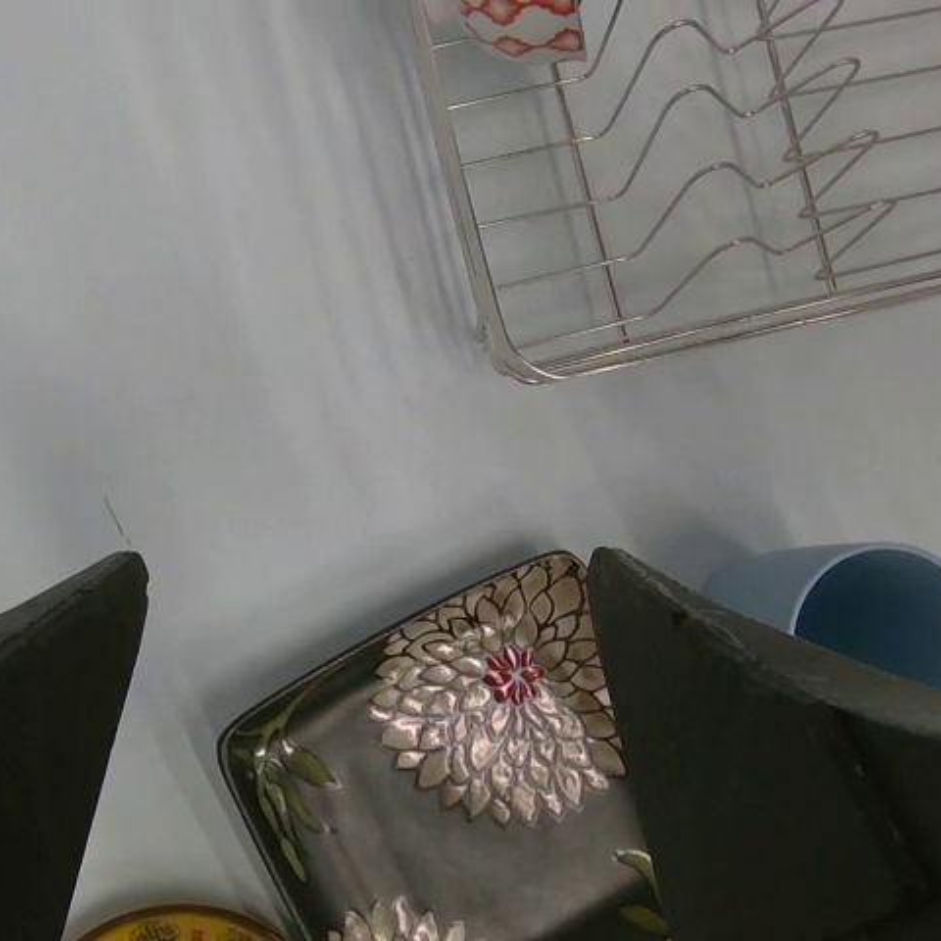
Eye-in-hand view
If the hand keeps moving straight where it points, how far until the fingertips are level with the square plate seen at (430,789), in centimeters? Close to 3.6 cm.
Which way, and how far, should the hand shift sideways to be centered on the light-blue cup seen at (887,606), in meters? 0.224 m right, roughly.
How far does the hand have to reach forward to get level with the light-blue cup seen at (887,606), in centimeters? 8.2 cm.
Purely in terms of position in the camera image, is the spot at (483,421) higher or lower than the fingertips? The spot at (483,421) is higher in the camera image.
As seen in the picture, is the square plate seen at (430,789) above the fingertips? No.
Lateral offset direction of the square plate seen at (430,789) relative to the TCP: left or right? That's right.
